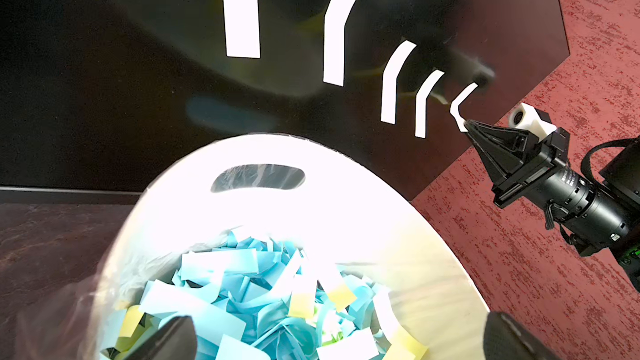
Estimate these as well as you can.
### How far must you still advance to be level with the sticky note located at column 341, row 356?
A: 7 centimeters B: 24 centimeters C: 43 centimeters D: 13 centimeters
A

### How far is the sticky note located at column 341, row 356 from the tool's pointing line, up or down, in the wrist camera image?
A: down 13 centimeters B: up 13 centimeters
A

